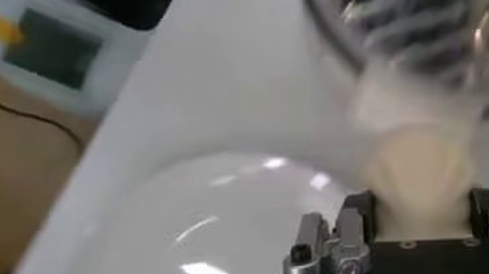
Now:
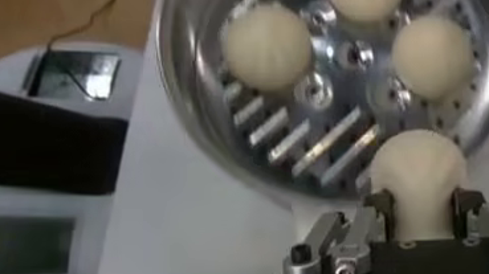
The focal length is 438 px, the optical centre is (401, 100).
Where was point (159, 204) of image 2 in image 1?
[207, 36]
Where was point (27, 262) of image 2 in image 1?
[47, 64]
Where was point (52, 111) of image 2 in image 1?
out of view
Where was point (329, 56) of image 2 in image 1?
out of view
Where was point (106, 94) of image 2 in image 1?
out of view
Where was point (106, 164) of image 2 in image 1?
[148, 1]
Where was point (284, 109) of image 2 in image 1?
out of view
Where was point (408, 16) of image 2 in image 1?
out of view
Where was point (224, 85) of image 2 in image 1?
out of view
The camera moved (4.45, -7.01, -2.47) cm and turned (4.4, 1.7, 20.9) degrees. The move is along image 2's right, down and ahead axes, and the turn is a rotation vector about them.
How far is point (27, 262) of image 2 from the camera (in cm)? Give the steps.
Match in image 1: (47, 64)
Lens distortion: too large to triangulate
Depth by eye ~ 86.8 cm
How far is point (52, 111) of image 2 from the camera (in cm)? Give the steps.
Match in image 1: out of view, so can't triangulate
Depth by eye ~ 84.8 cm
